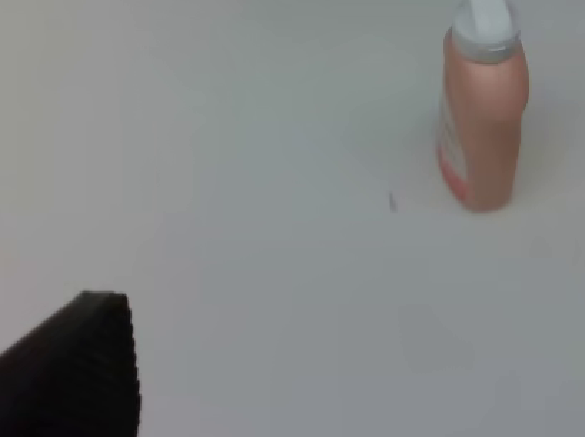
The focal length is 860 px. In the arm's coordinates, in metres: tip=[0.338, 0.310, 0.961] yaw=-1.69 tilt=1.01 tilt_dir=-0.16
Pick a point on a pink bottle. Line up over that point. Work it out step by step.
Pink bottle: at (485, 114)
Going straight down, the gripper lands: below the image
Offset right in the image ≈ 0.047 m
Offset up in the image ≈ 0.153 m
Image right, in the arm's axes = (cos(yaw), sin(yaw)) = (cos(-1.69), sin(-1.69)) = (-0.119, -0.993)
Image up, in the arm's axes = (-sin(yaw), cos(yaw)) = (0.993, -0.119)
Move = offset right · image right + offset up · image up = 0.047 · (-0.119, -0.993) + 0.153 · (0.993, -0.119) = (0.146, -0.065) m
New position = tip + move = (0.338, 0.310) + (0.146, -0.065) = (0.484, 0.245) m
Length of the move = √(0.146² + (-0.065)²) = 0.160 m
Lined up before moving (within 0.02 m)? 0.160 ≥ 0.02, so no
